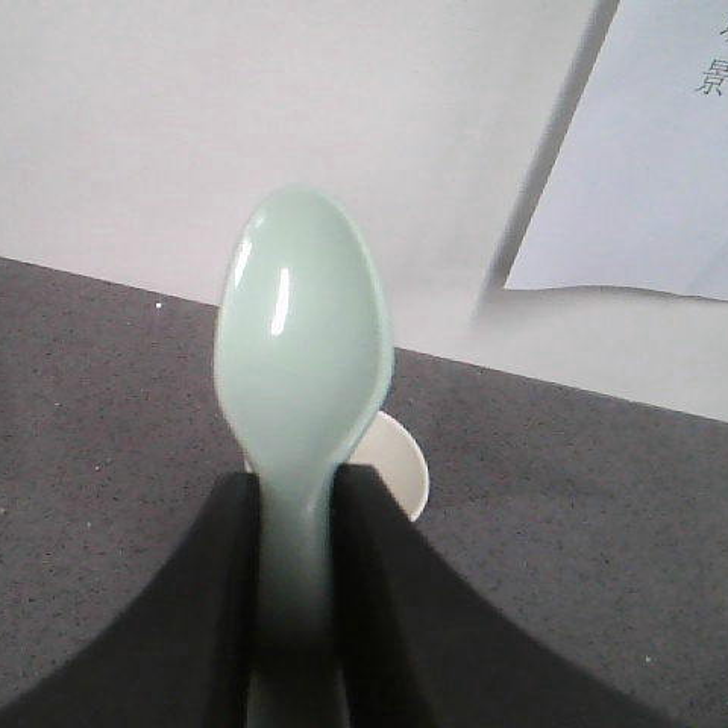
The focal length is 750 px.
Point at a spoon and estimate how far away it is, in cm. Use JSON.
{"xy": [304, 342], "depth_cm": 12.2}
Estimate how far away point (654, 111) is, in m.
0.493
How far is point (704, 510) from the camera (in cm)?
53.0
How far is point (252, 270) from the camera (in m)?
0.128
